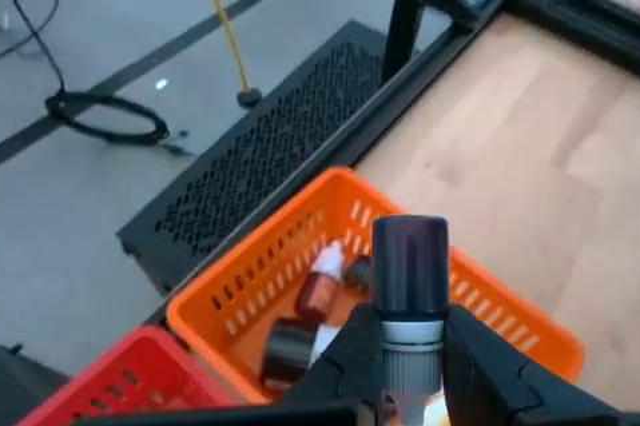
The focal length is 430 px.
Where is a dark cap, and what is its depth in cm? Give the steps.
Location: (409, 235)
Edges: (410, 215), (410, 317)
Size in pixels = 317 - 215 = 102 px
Real size: about 2.2 cm
Depth = focal length * real size / size in pixels = 430 * 2.2 / 102 = 9.3 cm
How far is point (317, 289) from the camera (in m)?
0.23
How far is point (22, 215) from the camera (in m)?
1.13
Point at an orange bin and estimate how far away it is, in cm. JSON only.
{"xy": [225, 309], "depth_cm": 20.6}
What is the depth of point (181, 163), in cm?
126.6
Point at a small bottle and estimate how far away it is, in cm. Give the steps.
Location: (320, 289)
Edges: (307, 275), (338, 287)
Size in pixels = sqrt((338 - 307)^2 + (287 - 275)^2) = 33 px
Real size: about 1.8 cm
Depth = focal length * real size / size in pixels = 430 * 1.8 / 33 = 23.5 cm
